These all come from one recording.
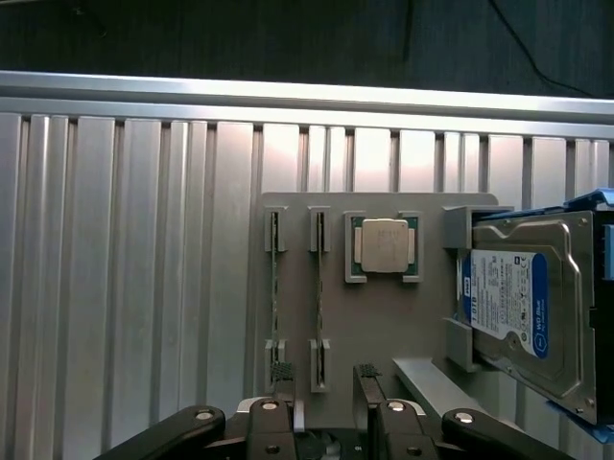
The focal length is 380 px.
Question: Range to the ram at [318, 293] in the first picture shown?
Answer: 12.2 inches

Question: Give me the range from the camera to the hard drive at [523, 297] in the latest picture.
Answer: 8.8 inches

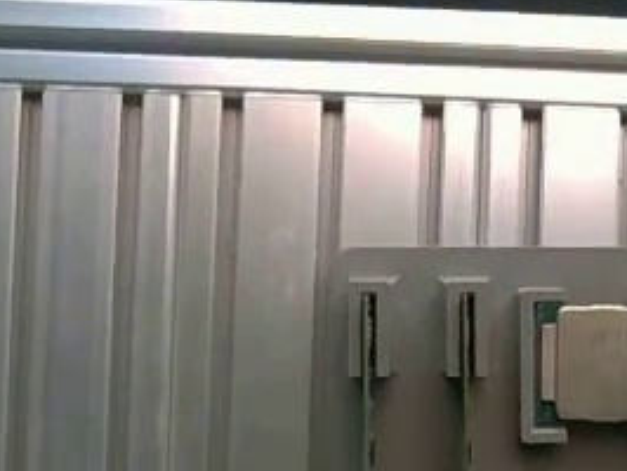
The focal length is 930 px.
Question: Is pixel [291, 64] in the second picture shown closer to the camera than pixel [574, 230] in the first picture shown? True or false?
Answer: false

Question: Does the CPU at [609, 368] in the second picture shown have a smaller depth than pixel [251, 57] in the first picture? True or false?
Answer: true

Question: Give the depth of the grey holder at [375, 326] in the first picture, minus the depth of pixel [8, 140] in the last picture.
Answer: -2.8 inches

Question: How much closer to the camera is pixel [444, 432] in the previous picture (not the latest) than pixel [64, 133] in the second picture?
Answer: 11.4 inches

